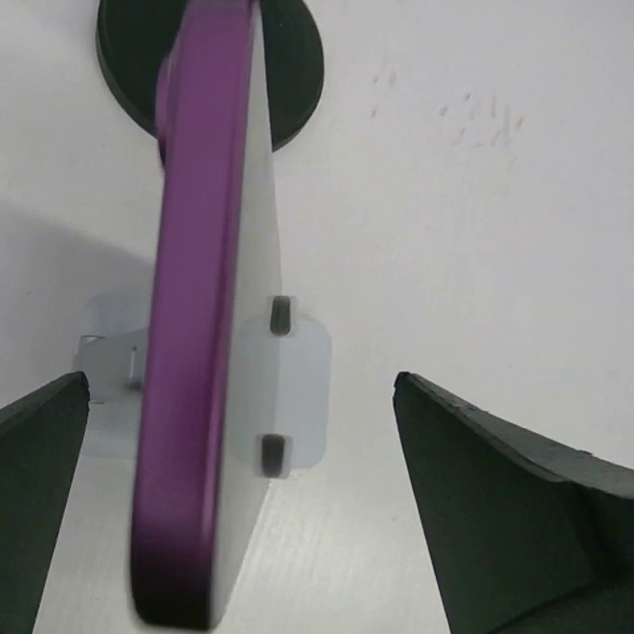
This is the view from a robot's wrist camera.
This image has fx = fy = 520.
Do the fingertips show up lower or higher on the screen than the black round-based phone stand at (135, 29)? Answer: lower
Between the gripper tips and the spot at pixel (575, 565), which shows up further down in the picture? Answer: the spot at pixel (575, 565)
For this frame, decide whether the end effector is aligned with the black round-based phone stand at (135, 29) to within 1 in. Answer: no
